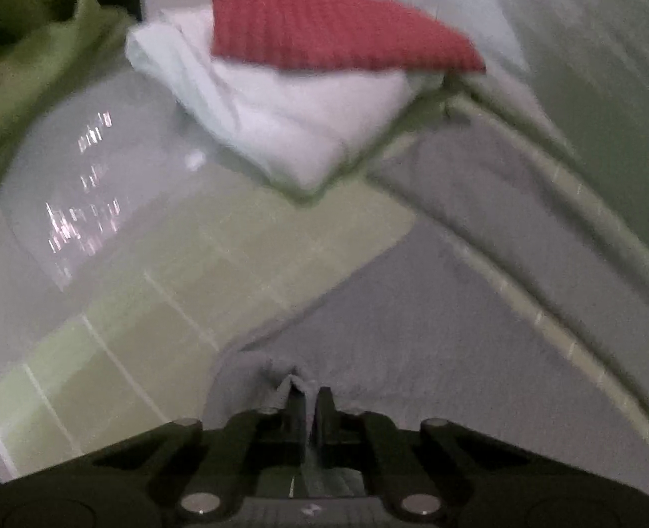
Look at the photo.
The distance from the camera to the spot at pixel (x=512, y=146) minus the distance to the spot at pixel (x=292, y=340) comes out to 213 millimetres.
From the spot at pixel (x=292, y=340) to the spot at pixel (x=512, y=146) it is 384 millimetres.
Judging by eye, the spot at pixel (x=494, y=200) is 326 millimetres from the camera.
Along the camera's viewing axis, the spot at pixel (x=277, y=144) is 260 millimetres out.
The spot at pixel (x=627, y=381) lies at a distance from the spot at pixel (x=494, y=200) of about 208 millimetres.
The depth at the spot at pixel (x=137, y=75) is 274 millimetres.
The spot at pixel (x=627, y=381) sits 230 millimetres from the camera.
